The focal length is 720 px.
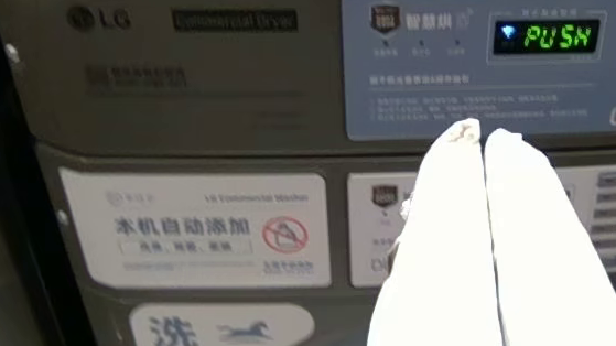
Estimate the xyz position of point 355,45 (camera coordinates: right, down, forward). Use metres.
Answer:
(0.032, -0.081, 0.464)

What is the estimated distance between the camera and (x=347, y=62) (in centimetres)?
47.0

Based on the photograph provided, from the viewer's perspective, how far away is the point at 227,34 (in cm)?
46.6

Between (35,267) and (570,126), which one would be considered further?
(35,267)

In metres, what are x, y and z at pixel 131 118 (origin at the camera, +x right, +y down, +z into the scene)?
(-0.114, -0.036, 0.505)

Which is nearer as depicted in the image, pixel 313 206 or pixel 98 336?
pixel 313 206

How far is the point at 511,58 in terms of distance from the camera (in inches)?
18.24

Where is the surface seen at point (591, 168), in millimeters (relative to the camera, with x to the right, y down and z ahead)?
(208, -5, 507)

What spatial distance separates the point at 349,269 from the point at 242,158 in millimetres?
124

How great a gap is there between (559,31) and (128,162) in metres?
0.306

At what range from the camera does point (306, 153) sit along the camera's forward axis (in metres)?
0.511

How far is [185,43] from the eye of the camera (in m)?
0.472

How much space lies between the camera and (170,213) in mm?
546

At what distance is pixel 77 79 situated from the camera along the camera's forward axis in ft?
1.620

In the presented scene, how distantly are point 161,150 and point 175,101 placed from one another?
41 millimetres

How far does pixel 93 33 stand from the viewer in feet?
1.558

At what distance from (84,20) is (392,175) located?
8.76 inches

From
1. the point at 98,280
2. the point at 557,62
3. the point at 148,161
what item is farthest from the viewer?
the point at 98,280

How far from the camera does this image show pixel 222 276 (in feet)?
1.882

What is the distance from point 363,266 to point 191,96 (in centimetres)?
18.3

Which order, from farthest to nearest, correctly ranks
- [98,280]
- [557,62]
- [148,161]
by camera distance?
[98,280], [148,161], [557,62]

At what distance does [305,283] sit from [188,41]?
21.0 cm

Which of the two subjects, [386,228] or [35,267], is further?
[35,267]
